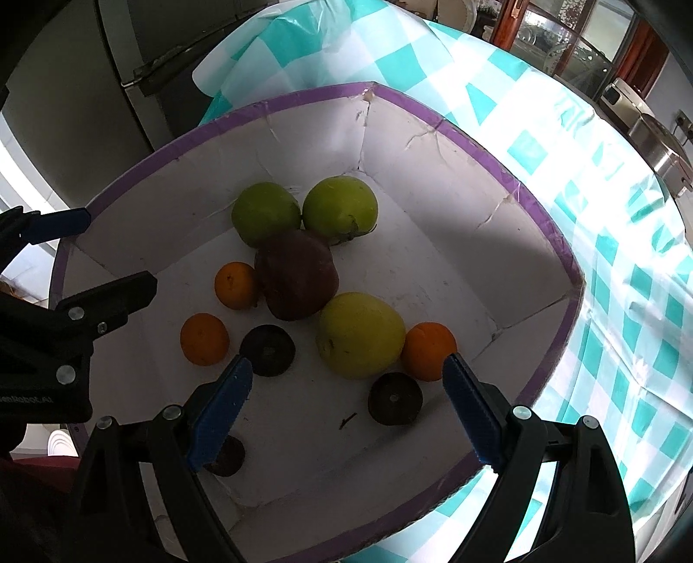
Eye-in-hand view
**How far off is the spot at [456, 381] from the spot at [245, 406]? Answer in cm. No need to be exact.**
17 centimetres

**Can the camera see the small dark fruits right now?**
yes

**quick q: the spot at [372, 277] farther from cam than the orange located at [429, 352]?**
yes

